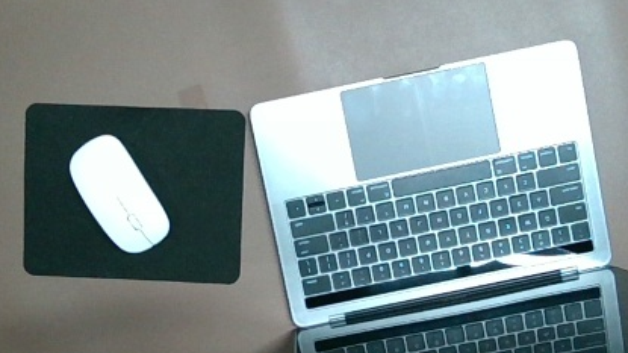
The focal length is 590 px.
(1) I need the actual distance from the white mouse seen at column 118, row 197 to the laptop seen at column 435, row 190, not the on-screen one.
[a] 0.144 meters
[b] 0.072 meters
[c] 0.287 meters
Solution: c
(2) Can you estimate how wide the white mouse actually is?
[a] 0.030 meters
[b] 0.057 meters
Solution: b
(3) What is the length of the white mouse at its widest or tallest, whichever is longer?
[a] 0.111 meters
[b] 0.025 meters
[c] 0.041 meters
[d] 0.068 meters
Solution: a
